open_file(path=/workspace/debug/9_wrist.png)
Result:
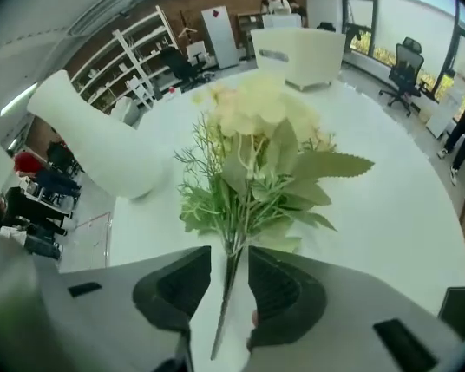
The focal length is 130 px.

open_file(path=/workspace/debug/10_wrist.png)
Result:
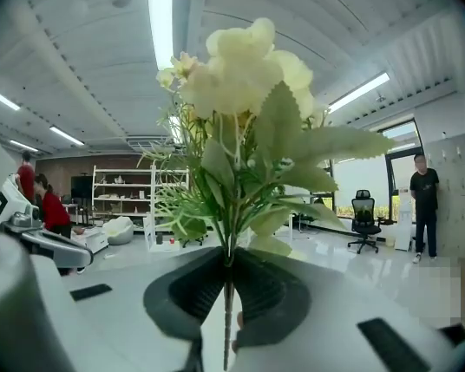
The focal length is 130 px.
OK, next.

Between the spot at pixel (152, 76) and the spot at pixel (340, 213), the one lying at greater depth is the spot at pixel (340, 213).
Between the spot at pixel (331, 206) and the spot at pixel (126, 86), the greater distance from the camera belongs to the spot at pixel (331, 206).
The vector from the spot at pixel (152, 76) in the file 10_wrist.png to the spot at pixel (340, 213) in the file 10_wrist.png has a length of 200.7 inches.
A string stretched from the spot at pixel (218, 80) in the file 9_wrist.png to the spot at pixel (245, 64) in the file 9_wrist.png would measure 129.8 inches.
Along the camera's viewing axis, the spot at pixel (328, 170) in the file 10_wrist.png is 135.4 inches out.
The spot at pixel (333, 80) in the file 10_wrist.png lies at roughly 49.7 inches from the camera.
